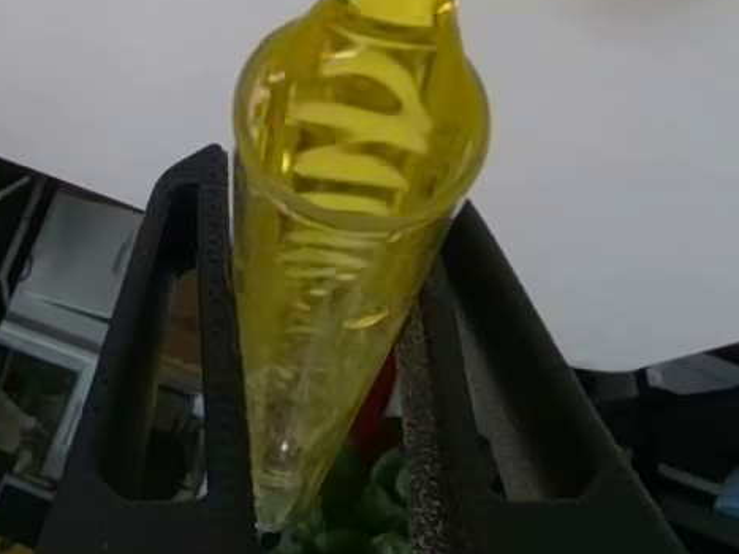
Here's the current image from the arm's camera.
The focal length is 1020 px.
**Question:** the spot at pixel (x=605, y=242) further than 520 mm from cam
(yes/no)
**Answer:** No.

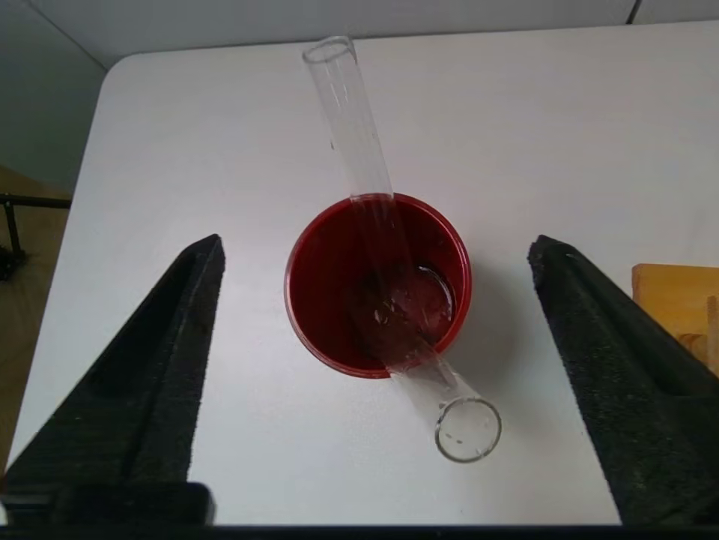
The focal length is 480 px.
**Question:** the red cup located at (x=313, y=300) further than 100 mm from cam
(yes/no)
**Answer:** Yes.

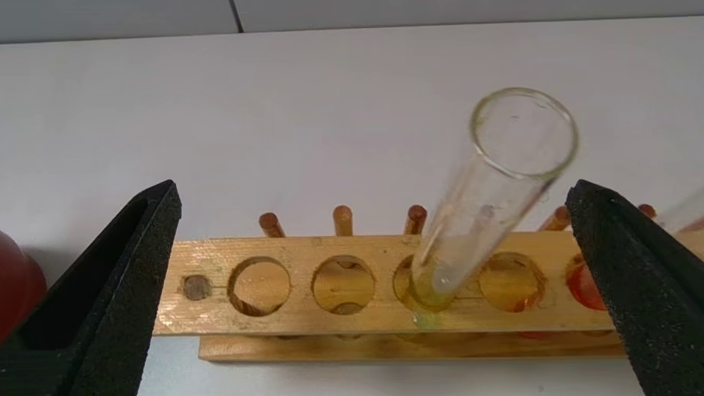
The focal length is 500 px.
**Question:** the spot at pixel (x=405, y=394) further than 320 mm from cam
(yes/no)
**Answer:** No.

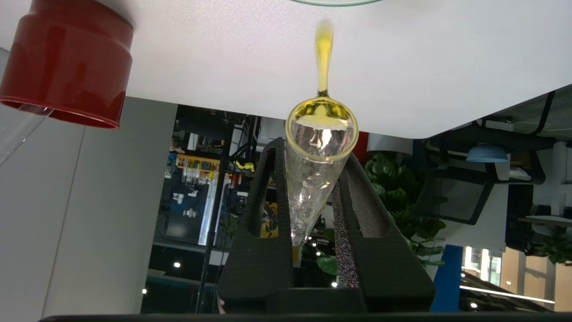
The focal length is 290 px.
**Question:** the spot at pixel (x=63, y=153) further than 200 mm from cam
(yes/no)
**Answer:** Yes.

